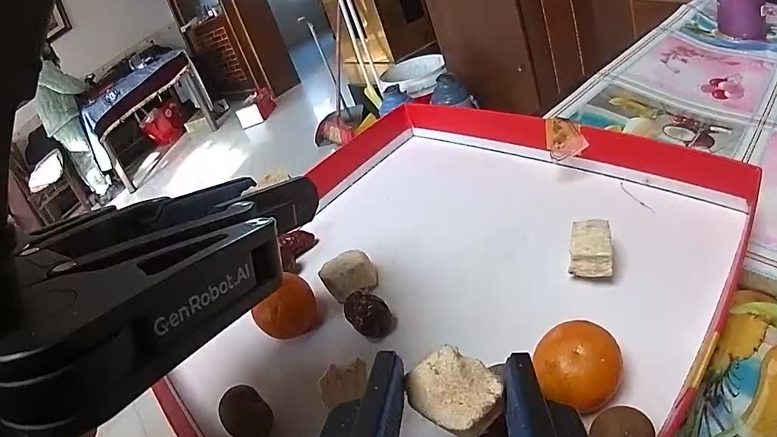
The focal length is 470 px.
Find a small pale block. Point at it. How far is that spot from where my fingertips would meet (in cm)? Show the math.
Where the fingertips would meet: at (457, 372), depth ≈ 12.9 cm
Small pale block: at (591, 253), depth ≈ 19.3 cm
Forward = object depth - fingertip depth = 19.3 - 12.9 = 6.4 cm
Right of the fingertips ≈ 5.8 cm
Down from the fingertips ≈ -3.3 cm
Total distance = sqrt(forward^2 + right^2 + down^2) = sqrt(6.4^2 + 5.8^2 + (-3.3)^2) = 9.2 cm
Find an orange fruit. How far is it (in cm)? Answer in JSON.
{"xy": [578, 359], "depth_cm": 14.9}
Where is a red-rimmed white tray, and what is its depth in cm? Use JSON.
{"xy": [460, 205], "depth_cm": 27.6}
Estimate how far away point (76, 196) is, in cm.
273.2
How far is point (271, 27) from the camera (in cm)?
311.9
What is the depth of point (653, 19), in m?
1.210
